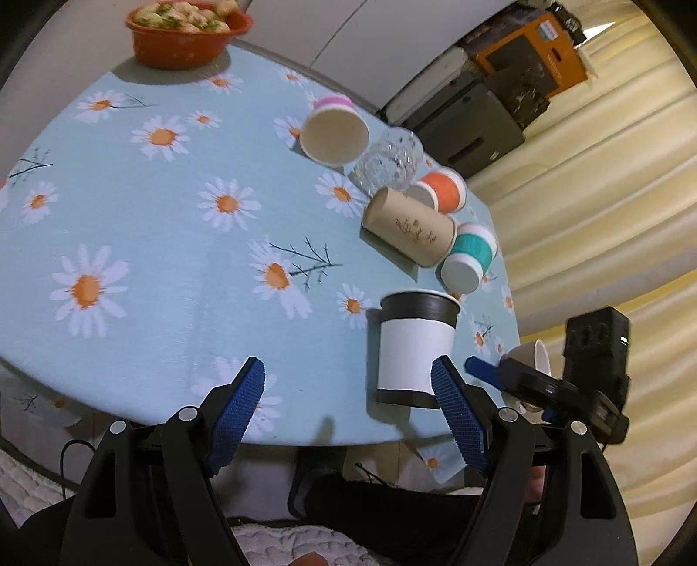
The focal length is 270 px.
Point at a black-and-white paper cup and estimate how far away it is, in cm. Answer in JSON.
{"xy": [419, 319], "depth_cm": 20.3}
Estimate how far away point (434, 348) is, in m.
0.199
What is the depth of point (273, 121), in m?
0.265
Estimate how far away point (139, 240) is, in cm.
14.6
